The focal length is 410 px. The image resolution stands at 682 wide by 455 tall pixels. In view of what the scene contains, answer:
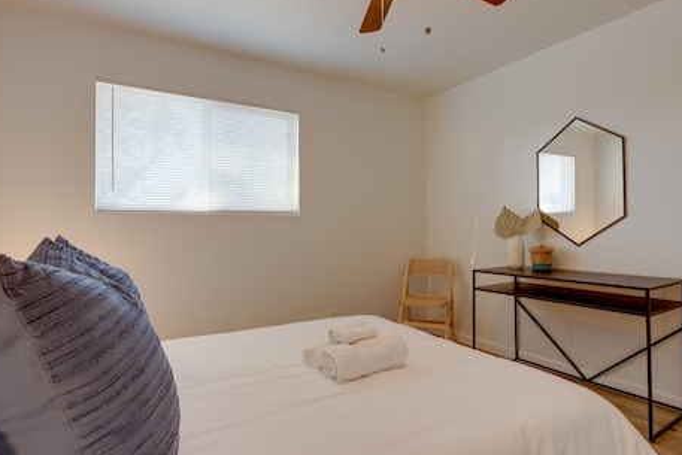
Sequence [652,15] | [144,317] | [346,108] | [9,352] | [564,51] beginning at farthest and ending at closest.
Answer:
[346,108] > [564,51] > [652,15] > [144,317] > [9,352]

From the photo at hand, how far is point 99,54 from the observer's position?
109 inches

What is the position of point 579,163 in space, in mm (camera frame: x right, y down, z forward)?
(1708, -460, 2860)

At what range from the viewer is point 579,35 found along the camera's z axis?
279cm

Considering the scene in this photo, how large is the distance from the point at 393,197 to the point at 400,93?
1.04 m

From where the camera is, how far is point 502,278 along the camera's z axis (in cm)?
348

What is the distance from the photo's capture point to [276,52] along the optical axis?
3.15 metres

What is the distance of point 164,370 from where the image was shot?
3.37 feet

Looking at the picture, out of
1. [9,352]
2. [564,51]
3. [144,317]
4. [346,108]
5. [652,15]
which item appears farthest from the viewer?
[346,108]

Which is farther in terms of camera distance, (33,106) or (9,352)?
(33,106)

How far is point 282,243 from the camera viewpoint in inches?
136

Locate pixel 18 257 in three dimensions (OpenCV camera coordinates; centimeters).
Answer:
(-197, 18, 266)

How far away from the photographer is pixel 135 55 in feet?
9.42

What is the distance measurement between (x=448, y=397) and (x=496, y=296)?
244 centimetres

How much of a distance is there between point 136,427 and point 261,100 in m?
2.88

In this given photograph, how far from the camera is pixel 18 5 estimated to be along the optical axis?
254cm

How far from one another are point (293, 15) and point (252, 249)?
173 centimetres

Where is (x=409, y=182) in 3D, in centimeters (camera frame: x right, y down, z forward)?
(70, -45, 413)

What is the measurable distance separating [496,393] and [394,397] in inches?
12.6

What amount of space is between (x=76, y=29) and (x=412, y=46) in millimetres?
2240

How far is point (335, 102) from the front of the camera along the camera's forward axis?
368 cm

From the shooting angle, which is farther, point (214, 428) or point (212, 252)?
point (212, 252)

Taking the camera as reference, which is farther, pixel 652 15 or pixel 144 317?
pixel 652 15
